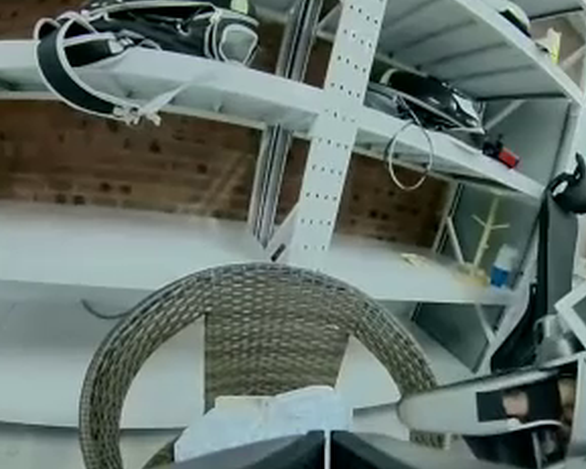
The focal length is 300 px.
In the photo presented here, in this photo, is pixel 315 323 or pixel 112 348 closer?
pixel 112 348

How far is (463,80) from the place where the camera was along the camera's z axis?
122.4cm

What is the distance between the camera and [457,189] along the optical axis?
1499 mm

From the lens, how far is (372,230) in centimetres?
152.4

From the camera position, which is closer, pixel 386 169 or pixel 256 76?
pixel 256 76

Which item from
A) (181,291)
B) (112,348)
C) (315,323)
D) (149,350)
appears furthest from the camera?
(315,323)

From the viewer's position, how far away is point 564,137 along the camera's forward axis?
3.215 feet

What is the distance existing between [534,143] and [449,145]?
0.763 metres

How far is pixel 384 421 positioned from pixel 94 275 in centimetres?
100.9

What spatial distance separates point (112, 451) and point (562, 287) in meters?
1.241

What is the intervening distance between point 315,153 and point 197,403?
2.453 ft

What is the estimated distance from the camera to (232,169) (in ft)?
4.115

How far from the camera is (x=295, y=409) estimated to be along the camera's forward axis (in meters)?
0.504

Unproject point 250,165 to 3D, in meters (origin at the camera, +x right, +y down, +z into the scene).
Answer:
(-0.177, -0.288, 1.271)

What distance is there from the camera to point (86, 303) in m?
1.148

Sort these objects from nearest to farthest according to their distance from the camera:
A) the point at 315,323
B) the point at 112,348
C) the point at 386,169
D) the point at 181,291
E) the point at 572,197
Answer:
1. the point at 112,348
2. the point at 181,291
3. the point at 315,323
4. the point at 572,197
5. the point at 386,169

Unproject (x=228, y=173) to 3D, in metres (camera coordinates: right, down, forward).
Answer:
(-0.266, -0.252, 1.254)

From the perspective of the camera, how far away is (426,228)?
162.3 centimetres

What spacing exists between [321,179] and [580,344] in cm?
59.5

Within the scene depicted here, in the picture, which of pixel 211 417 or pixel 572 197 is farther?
pixel 572 197

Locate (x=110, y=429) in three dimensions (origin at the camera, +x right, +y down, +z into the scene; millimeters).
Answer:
(-261, 260, 339)

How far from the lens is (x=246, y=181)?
1283 mm

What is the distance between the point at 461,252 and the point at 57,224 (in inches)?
67.36
